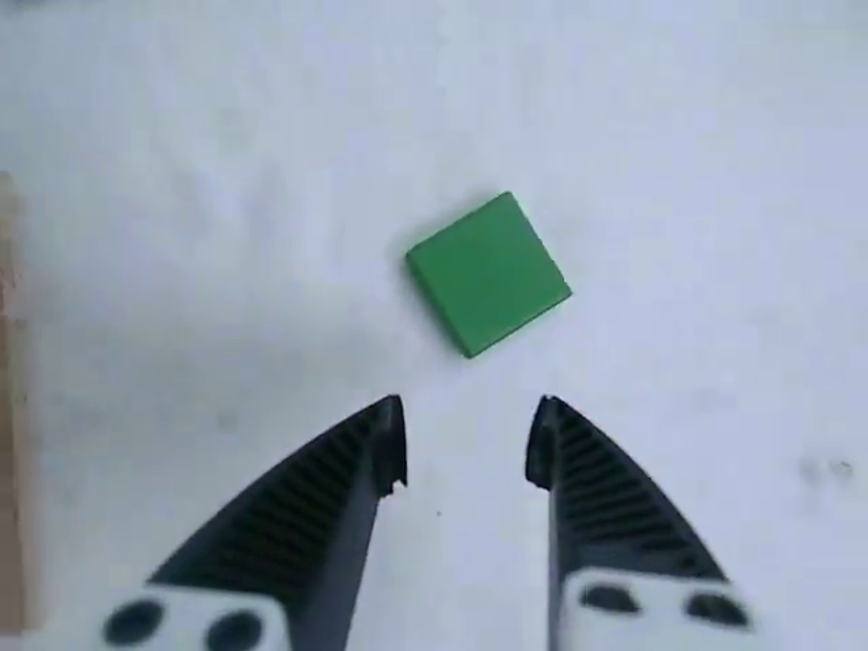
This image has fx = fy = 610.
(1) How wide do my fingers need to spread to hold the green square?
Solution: 1.4 inches
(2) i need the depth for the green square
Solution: 6.8 inches
